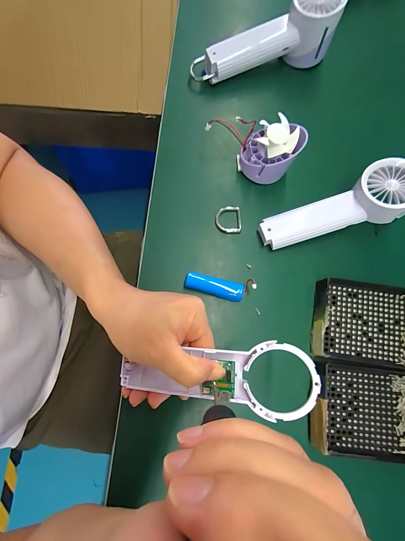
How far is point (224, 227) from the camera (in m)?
0.304
